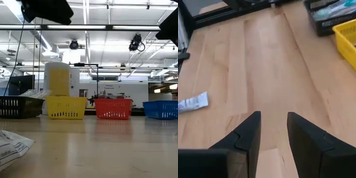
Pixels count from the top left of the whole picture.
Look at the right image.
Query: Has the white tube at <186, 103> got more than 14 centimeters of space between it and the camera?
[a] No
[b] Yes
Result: [b]
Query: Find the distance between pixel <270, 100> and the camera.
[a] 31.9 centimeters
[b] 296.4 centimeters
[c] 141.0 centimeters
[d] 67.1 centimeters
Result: [a]
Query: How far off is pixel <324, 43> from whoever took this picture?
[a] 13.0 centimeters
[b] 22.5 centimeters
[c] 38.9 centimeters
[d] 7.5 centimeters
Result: [c]
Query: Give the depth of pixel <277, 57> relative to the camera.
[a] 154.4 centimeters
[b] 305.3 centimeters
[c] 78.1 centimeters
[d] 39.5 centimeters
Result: [d]
